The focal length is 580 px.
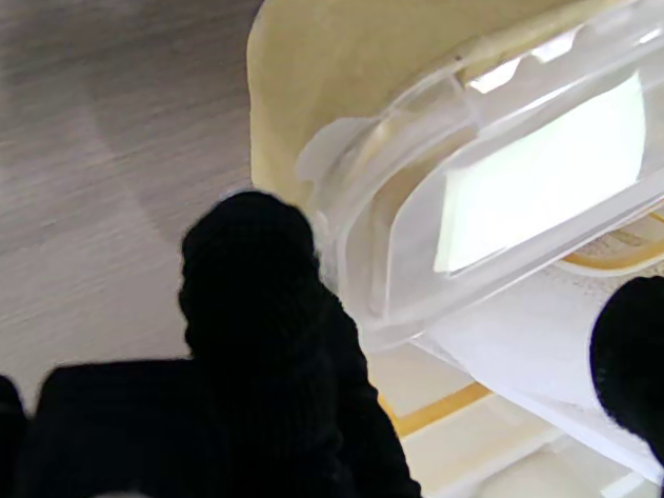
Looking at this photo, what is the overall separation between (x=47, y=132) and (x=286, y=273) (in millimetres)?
102

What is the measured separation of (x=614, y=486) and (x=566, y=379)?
2.54 inches

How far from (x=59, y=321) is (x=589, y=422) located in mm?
289

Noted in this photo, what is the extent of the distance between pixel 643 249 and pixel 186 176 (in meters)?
0.400

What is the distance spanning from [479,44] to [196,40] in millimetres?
68

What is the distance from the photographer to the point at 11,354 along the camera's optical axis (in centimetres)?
19.5

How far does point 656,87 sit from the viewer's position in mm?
181

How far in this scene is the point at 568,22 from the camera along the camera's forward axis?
5.42 inches

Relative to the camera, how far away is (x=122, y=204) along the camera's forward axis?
174 millimetres

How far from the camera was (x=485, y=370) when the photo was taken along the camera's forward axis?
371mm

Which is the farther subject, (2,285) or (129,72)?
(2,285)

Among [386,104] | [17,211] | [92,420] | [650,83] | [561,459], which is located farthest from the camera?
[561,459]

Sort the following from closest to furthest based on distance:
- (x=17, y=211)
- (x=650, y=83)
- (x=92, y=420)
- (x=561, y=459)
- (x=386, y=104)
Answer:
(x=92, y=420)
(x=386, y=104)
(x=17, y=211)
(x=650, y=83)
(x=561, y=459)

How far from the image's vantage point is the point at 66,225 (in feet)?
0.546

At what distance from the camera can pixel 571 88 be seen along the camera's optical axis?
156mm

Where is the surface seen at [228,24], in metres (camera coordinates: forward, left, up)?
(0.151, 0.027, 0.058)

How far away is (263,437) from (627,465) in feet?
1.059

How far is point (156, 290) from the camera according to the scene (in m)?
0.219

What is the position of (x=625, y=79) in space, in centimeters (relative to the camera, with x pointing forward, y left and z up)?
(16.9, -7.6, 4.4)

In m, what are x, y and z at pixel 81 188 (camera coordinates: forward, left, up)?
(0.160, 0.073, 0.018)

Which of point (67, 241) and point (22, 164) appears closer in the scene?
point (22, 164)

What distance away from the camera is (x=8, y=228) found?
6.07 inches

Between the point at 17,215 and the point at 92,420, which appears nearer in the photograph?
the point at 92,420
